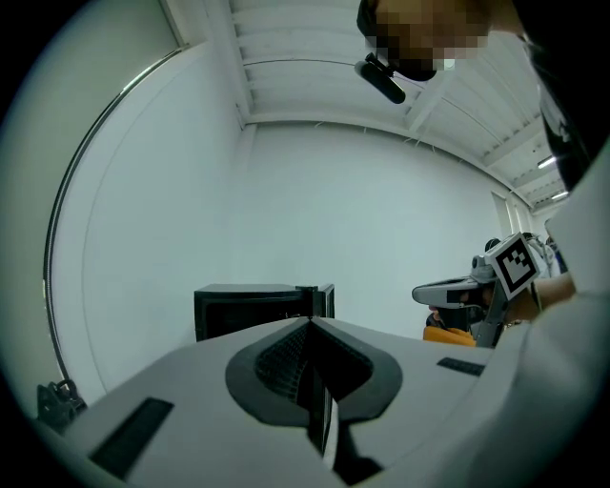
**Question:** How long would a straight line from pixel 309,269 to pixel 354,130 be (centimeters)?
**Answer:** About 167.5 centimeters.

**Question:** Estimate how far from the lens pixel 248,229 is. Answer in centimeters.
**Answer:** Somewhere near 117.6 centimeters.

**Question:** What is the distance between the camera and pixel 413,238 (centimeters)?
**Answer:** Roughly 124.7 centimeters.

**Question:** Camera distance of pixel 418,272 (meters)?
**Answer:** Somewhere near 1.200 meters.

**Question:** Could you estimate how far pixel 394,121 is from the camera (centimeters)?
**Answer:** The depth is 127.2 centimeters.

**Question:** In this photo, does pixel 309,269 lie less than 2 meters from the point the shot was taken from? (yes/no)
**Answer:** yes

